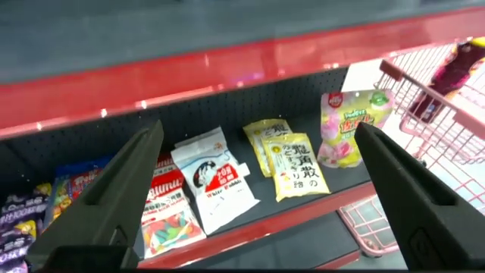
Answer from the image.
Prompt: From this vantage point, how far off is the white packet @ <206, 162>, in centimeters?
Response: 60.1 cm

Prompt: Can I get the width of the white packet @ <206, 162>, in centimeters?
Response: 11.8 cm

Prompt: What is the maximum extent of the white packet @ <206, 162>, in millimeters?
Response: 212 mm

